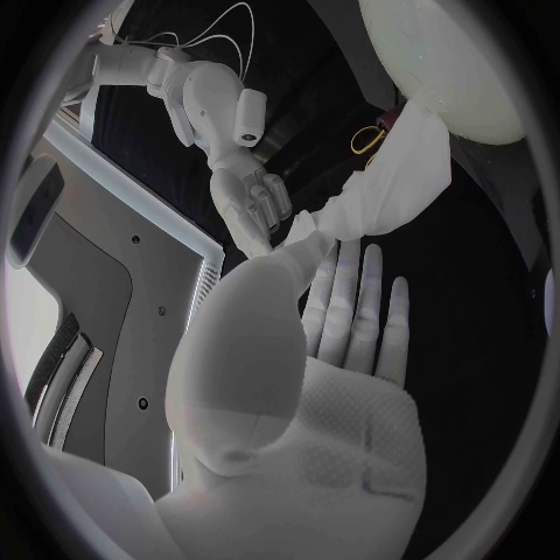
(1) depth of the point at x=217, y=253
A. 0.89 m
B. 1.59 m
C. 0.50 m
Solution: B. 1.59 m
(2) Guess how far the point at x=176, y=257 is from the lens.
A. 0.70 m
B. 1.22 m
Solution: B. 1.22 m
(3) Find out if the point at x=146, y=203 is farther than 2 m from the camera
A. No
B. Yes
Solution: A. No
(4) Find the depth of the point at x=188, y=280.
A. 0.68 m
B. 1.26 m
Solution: B. 1.26 m
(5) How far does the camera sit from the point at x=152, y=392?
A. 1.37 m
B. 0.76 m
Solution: B. 0.76 m
